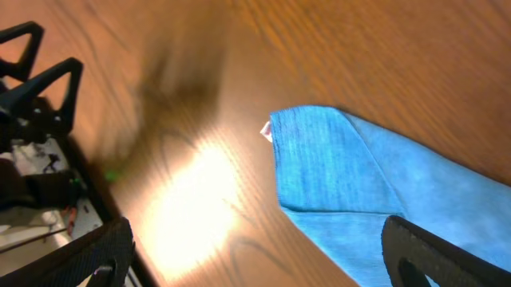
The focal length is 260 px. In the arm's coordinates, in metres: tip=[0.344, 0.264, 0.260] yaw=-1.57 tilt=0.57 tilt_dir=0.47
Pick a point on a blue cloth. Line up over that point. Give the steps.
Blue cloth: pixel (359, 174)
Going straight down, the gripper lands at: (309, 182)
Gap right in the image ≈ 0.063 m
Gap up in the image ≈ 0.011 m
Image right, in the arm's axes = (cos(yaw), sin(yaw)) = (cos(-1.57), sin(-1.57)) = (0.001, -1.000)
Image up, in the arm's axes = (-sin(yaw), cos(yaw)) = (1.000, 0.001)
Move = gap right × image right + gap up × image up = 0.063 × (0.001, -1.000) + 0.011 × (1.000, 0.001) = (0.011, -0.063) m
Target = tip + move = (0.344, 0.264) + (0.011, -0.063) = (0.355, 0.201) m
Length of the move = √(0.011² + (-0.063)²) = 0.064 m
Lined up before moving (within 0.02 m)? 0.064 ≥ 0.02, so no
